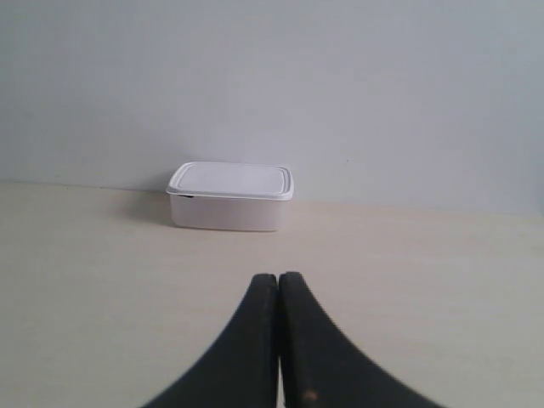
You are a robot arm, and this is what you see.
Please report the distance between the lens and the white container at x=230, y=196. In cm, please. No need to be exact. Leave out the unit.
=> 60
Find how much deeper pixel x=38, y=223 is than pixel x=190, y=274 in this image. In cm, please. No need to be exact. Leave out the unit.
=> 10
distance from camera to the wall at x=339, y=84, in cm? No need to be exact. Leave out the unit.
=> 66
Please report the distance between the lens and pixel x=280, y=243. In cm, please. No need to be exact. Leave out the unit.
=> 60
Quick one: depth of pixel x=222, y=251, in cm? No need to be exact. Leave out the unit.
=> 58
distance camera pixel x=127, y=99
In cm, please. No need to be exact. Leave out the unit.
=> 69
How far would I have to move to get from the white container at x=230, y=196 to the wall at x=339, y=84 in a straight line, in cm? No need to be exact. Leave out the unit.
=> 25
